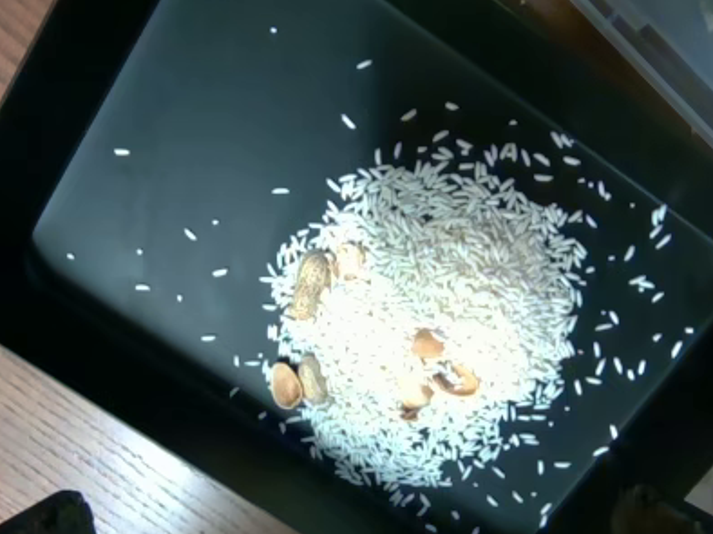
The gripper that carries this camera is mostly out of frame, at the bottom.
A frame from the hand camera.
Relative to the hand, does the black tray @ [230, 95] fall on the left or right? Return JSON. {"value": "left"}
What is the remaining forward travel for the fingers to reach the black tray in centimetres? Return JSON. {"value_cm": 16.7}
